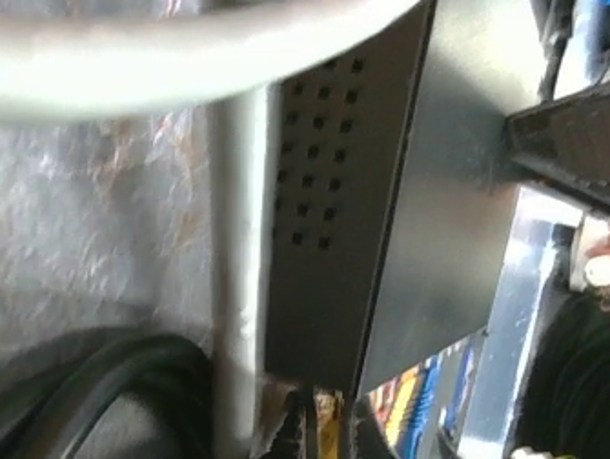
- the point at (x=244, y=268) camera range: 10.7 centimetres.
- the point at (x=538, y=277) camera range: 74.3 centimetres.
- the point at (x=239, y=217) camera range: 10.3 centimetres.
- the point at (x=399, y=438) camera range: 27.2 centimetres.
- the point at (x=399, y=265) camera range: 13.3 centimetres.
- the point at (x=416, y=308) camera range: 15.1 centimetres.
